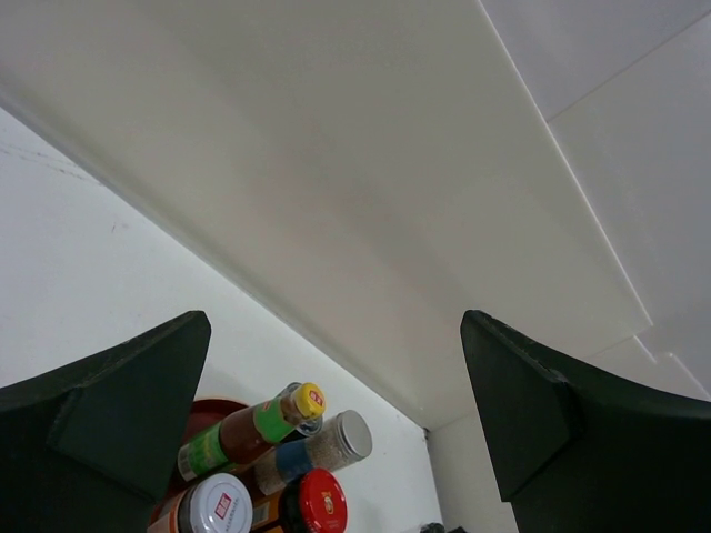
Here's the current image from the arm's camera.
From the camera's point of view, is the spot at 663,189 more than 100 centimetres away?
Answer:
nope
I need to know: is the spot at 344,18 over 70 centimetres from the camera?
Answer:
nope
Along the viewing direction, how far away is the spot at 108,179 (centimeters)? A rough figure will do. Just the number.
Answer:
63
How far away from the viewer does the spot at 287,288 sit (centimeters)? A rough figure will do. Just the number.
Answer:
78
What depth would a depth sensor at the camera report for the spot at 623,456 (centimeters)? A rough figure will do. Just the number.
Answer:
6
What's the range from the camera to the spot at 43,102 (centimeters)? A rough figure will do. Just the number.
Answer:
57
